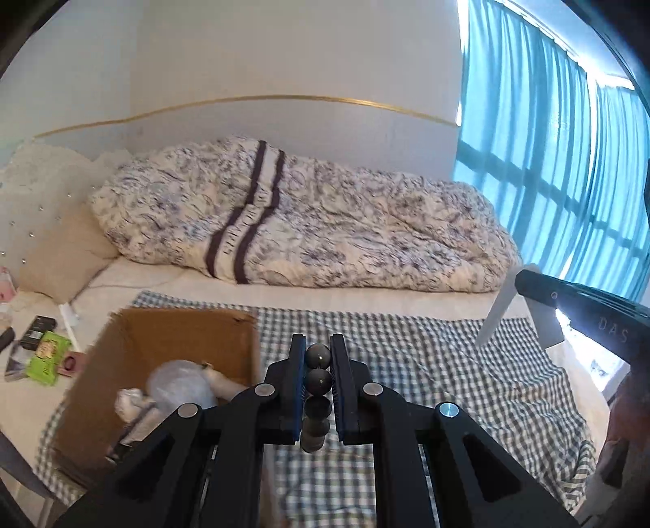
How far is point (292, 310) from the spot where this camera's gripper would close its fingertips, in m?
0.424

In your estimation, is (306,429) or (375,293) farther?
(375,293)

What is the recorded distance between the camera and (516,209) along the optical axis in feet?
4.312

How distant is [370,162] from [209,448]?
1.379m

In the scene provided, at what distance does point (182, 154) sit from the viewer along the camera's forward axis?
79.7 centimetres

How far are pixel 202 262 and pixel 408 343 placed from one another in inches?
22.03

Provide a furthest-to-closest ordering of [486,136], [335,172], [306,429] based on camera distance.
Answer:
[486,136], [335,172], [306,429]

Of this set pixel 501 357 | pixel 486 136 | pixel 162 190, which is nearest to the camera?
pixel 501 357

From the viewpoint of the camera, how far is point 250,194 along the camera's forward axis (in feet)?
2.731

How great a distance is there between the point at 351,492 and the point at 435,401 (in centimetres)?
21.5

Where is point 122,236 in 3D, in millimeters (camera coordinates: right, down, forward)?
(-652, -141, 654)

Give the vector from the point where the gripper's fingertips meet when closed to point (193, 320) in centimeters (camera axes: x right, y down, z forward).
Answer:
(-16.7, 2.3, 18.2)

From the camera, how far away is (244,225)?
74.6 centimetres

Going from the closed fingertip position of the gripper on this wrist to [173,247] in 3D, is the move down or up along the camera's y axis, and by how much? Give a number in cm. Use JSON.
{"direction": "up", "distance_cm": 12.5}

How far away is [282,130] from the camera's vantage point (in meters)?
1.149

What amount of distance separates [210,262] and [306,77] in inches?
43.14

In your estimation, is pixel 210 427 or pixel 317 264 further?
pixel 317 264

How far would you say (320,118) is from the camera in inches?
43.81

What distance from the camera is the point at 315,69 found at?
972mm

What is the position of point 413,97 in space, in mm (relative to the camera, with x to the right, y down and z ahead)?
(529, -976, 1009)

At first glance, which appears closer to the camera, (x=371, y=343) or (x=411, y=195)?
(x=371, y=343)

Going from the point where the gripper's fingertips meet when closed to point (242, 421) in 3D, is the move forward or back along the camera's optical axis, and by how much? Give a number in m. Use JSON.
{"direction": "back", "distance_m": 0.068}

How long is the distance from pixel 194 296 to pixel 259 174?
523 mm

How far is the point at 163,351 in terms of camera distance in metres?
0.332

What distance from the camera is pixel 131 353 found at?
0.301 meters

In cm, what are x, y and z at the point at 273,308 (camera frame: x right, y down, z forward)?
(-9.3, 6.7, 55.3)

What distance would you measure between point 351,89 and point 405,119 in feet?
1.075
